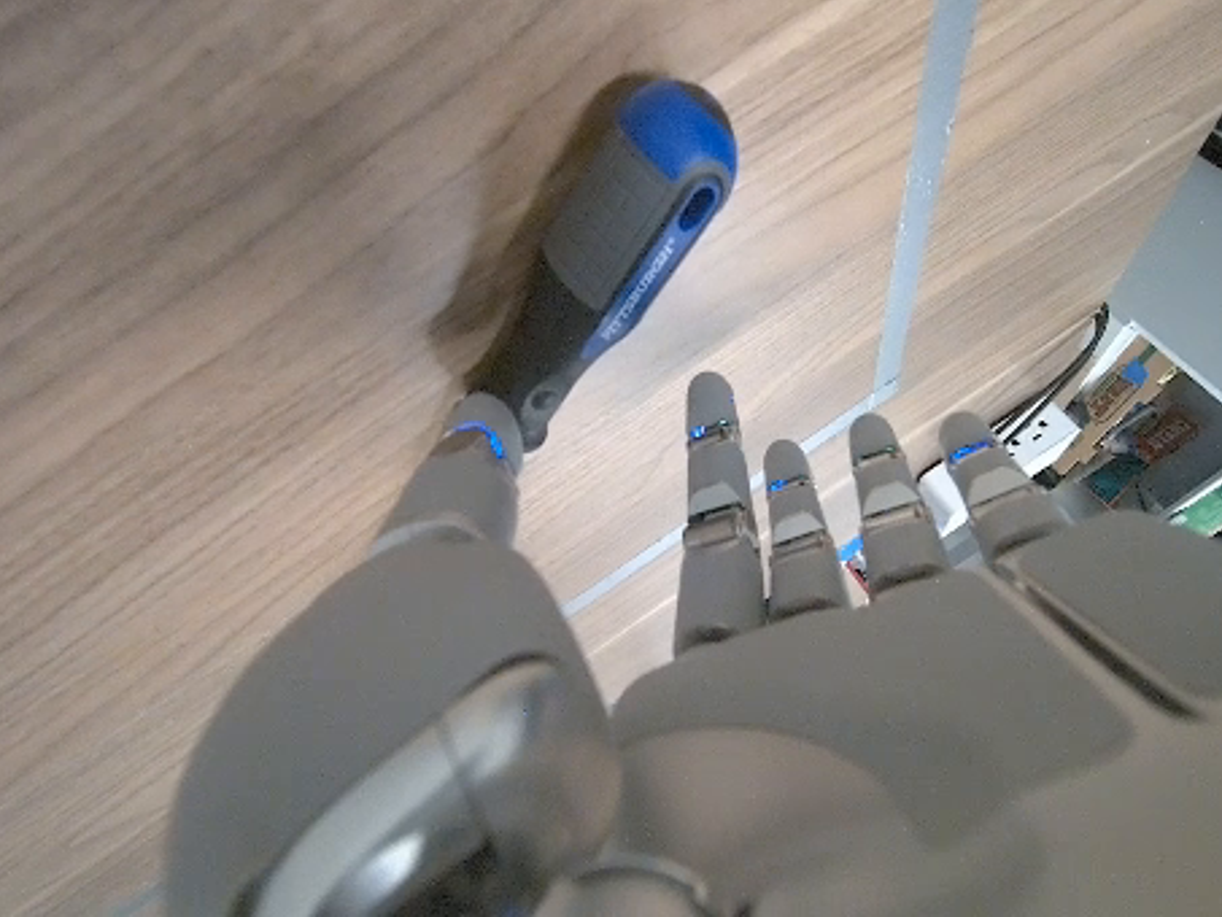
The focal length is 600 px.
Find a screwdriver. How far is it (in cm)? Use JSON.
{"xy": [648, 192], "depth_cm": 14.3}
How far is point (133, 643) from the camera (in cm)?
20.7
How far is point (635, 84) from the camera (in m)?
0.152
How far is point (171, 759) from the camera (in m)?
0.271
